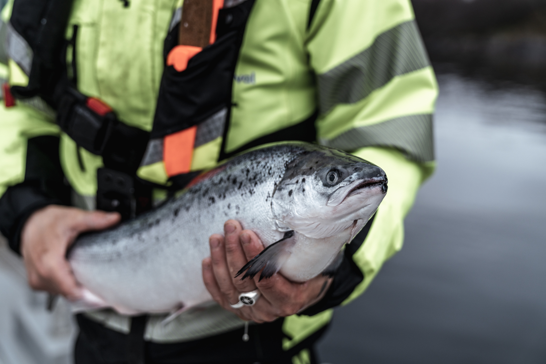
Question: Looking at the black buckle near x=84, y=122, how wide is it?
Answer: 2.4 inches

